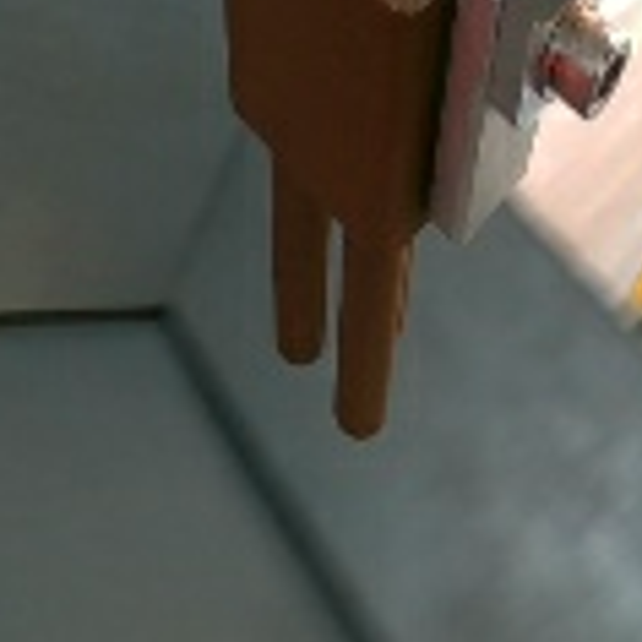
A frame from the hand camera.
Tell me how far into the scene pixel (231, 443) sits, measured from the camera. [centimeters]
49.9 centimeters
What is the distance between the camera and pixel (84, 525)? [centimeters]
40.1 centimeters
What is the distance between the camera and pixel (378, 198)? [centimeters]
12.6 centimeters
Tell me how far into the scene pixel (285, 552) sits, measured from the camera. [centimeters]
46.2 centimeters
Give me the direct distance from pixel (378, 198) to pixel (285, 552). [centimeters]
35.3 centimeters
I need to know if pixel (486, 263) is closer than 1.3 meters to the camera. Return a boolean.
true
